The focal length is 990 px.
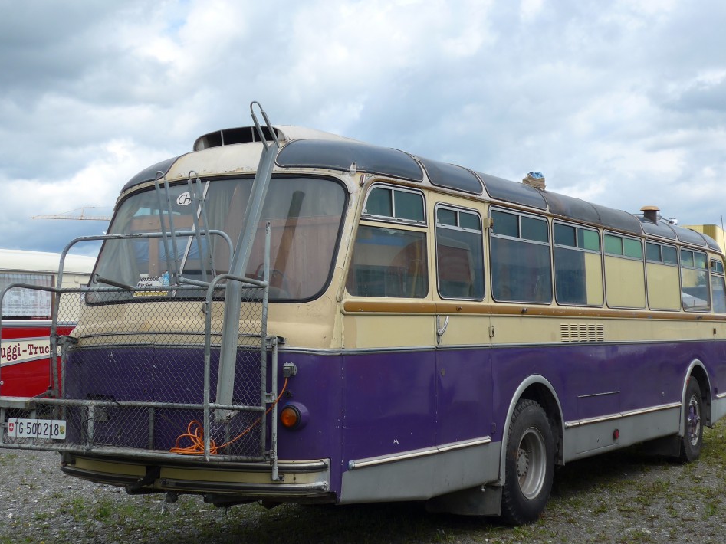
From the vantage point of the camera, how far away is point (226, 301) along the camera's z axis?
20.0ft

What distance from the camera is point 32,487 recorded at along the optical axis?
1011cm

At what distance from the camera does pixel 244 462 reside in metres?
5.96

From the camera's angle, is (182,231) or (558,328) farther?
(558,328)

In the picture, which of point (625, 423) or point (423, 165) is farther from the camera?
point (625, 423)

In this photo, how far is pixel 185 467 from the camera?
20.5ft

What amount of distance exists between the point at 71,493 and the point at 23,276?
19.7ft

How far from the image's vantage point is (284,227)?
21.8 feet

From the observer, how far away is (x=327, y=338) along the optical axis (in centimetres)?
624

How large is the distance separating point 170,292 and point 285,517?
109 inches

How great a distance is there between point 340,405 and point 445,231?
191 cm

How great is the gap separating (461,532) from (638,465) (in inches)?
180

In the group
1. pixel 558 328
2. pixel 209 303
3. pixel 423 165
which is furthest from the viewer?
pixel 558 328

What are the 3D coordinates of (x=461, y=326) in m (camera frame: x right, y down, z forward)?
(0.75, 0.41, 7.57)

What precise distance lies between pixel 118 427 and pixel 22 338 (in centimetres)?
877

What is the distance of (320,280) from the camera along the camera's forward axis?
644 centimetres

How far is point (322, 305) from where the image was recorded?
6.35 meters

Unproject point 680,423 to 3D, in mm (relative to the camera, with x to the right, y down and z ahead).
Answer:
(3746, 1787, 11635)

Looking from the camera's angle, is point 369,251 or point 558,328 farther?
point 558,328

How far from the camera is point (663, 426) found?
1122 centimetres

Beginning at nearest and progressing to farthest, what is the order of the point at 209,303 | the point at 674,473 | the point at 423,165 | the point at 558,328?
the point at 209,303 < the point at 423,165 < the point at 558,328 < the point at 674,473

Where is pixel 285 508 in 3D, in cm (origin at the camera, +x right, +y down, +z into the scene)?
(-70, 213, 891)

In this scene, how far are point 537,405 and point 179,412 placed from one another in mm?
3521
